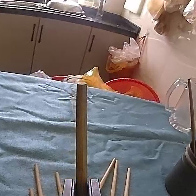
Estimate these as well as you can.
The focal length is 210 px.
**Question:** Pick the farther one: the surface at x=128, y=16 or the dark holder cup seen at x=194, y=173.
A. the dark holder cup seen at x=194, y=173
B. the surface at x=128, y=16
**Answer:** B

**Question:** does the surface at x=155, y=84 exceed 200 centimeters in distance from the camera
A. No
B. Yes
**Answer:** A

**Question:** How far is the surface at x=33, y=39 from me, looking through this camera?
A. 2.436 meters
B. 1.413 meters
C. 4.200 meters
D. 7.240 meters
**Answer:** B

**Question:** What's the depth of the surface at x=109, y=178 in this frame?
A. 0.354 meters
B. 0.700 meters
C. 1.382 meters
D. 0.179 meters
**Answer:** A

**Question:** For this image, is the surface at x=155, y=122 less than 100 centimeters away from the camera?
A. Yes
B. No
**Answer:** A

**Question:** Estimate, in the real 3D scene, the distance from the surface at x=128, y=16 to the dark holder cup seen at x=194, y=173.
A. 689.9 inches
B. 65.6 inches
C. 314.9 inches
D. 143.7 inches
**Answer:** B

